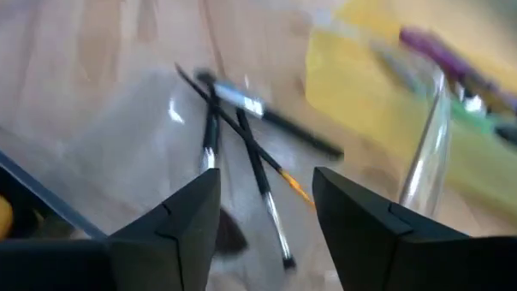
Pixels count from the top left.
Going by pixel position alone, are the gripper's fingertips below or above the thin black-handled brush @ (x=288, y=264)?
above

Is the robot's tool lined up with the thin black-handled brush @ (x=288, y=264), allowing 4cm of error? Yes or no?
no

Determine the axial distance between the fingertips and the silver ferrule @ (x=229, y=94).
around 15.9cm

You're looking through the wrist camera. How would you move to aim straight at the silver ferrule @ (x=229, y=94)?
left 2.7cm / up 0.1cm

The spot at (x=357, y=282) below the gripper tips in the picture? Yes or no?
yes

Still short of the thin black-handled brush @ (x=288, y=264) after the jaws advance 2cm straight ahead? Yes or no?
yes

